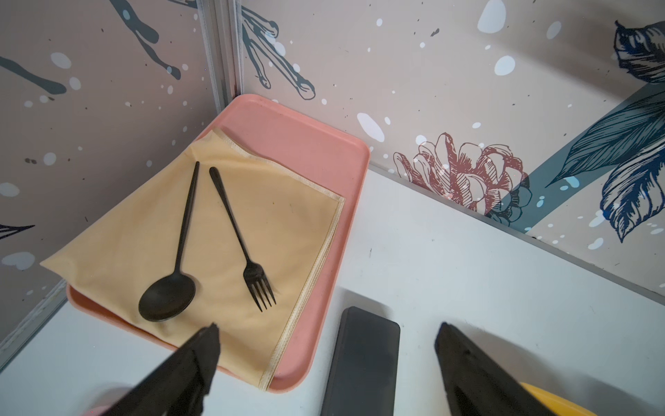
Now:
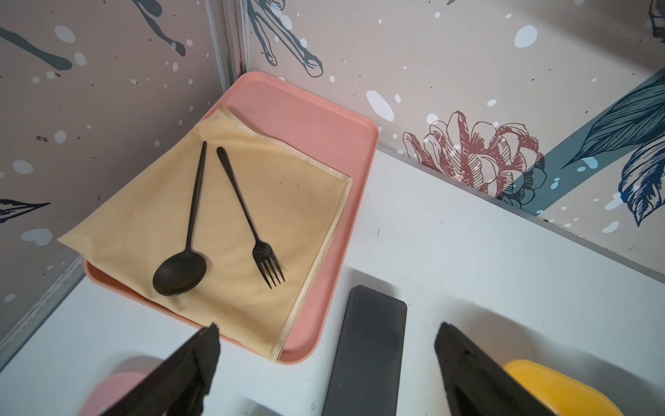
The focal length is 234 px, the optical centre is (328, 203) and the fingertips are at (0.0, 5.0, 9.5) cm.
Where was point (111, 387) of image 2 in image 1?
out of view
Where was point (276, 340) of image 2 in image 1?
[267, 366]
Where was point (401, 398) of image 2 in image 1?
out of view
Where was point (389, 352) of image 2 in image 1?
[382, 376]
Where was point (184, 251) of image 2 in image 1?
[172, 274]
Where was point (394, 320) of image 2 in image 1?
[387, 342]
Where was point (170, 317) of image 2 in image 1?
[155, 344]
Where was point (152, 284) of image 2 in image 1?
[138, 309]
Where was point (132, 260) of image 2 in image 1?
[117, 284]
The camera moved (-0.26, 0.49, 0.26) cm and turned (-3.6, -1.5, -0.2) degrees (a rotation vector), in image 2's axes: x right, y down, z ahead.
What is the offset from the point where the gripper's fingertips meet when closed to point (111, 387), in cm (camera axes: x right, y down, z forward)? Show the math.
In image 1: out of view, so can't triangulate
Depth ≈ 20.5 cm
Right of the camera ≈ -19.1 cm
Down from the camera ≈ 15.2 cm
Offset = (right, down, depth) - fingertips = (-19.1, 15.2, 20.5) - (0.0, 5.0, 9.5) = (-19.1, 10.2, 11.0) cm
Between the fingers? no
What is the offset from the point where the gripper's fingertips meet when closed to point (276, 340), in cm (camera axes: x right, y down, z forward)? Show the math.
In image 1: (267, 366)
Lens distortion: small
Without the rotation = (267, 366) rotated by (3.6, 1.5, 0.2) degrees = (275, 344)
Parallax in y = 344 - 340 = 4 px, too small to triangulate
Depth ≈ 24.0 cm
Right of the camera ≈ -5.3 cm
Down from the camera ≈ 13.2 cm
Offset = (right, down, depth) - fingertips = (-5.3, 13.2, 24.0) - (0.0, 5.0, 9.5) = (-5.3, 8.2, 14.5) cm
Between the fingers? no
